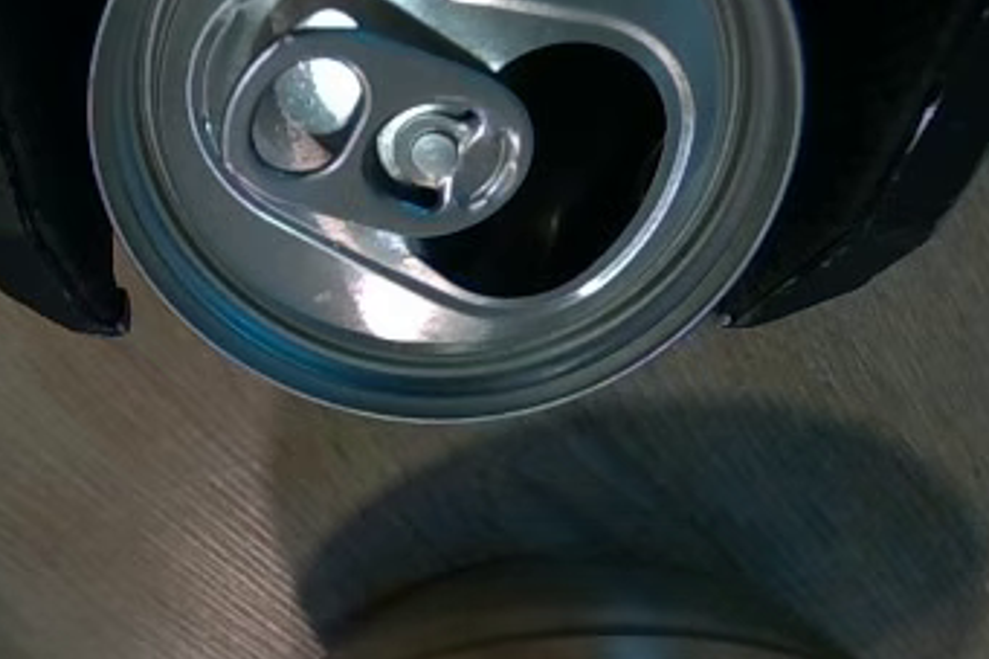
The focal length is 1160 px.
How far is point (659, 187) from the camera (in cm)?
8.6
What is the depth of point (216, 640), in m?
0.322
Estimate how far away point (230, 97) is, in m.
0.082
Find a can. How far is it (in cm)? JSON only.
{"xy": [445, 97], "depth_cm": 8.0}
